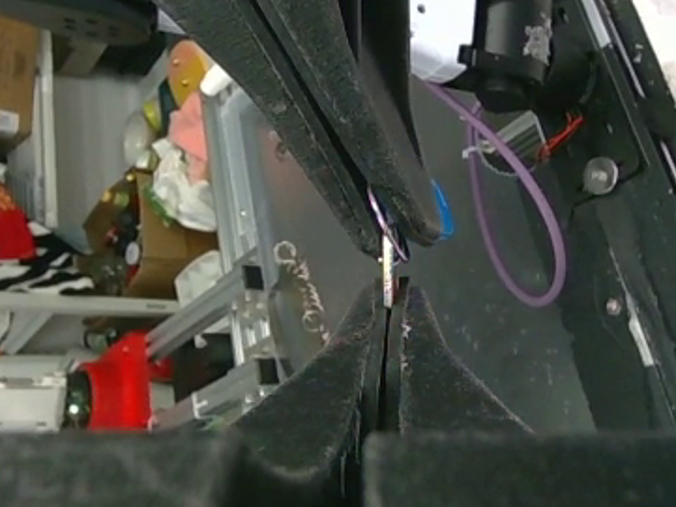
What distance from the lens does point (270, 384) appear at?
0.86 metres

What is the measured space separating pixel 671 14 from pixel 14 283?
72.54 inches

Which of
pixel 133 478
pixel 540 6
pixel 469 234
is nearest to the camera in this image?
pixel 133 478

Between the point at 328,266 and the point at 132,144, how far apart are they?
1952 millimetres

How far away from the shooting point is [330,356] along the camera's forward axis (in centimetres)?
10.6

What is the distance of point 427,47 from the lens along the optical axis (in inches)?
18.46

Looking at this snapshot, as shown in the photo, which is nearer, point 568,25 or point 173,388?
point 568,25

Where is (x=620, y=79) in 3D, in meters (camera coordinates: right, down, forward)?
(0.221, -0.136, 0.548)

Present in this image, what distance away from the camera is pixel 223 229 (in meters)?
0.99

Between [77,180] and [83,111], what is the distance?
315mm

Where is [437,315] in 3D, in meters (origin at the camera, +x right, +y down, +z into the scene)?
(0.093, 0.057, 0.682)

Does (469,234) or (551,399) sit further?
(469,234)

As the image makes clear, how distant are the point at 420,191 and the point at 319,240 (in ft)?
2.27

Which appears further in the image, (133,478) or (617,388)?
(617,388)

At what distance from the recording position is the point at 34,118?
227.8 centimetres

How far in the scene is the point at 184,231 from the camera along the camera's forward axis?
2.19 m

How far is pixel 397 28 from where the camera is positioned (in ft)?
0.51

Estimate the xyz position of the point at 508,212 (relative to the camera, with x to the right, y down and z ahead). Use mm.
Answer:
(147, -36, 624)

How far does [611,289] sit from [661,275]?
4.2cm

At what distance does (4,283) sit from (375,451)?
2.12m

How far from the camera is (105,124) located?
2.70 meters

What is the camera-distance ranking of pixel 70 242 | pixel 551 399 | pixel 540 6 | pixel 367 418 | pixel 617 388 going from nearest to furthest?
1. pixel 367 418
2. pixel 540 6
3. pixel 617 388
4. pixel 551 399
5. pixel 70 242

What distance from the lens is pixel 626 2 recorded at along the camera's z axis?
21.72 inches
